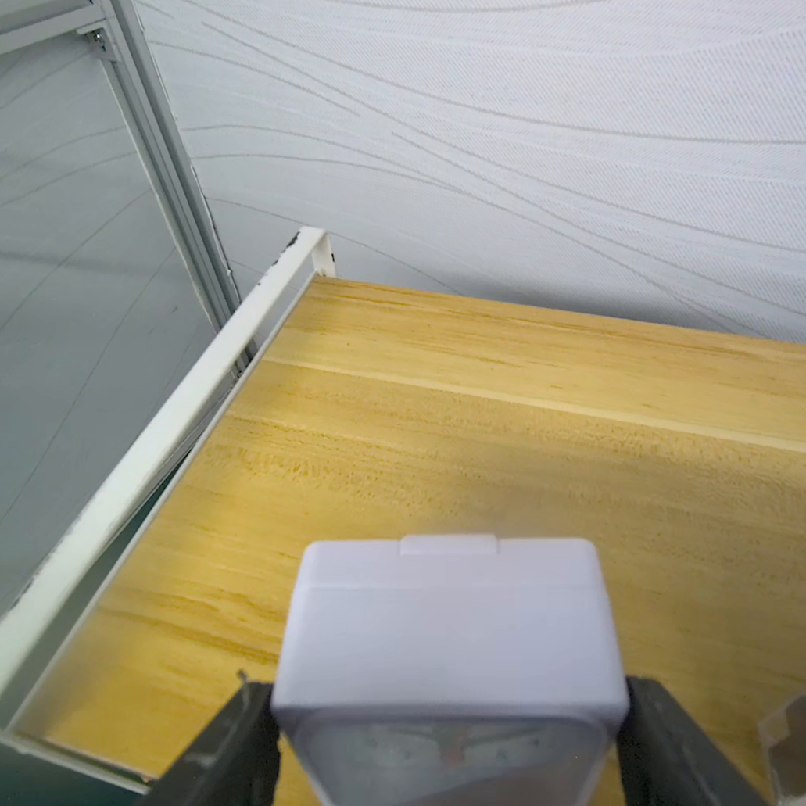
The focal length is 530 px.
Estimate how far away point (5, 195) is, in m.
0.418
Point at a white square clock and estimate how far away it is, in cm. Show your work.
Location: (449, 700)
Endpoints: (277, 677), (624, 677)
Size in the image = 624 - 277 = 347 px
Physical size ~ 5.5 cm
Distance from the camera = focal length * physical size / size in the image = 530 * 5.5 / 347 = 8.4 cm
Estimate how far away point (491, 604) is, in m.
0.090
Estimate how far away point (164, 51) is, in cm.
47.6
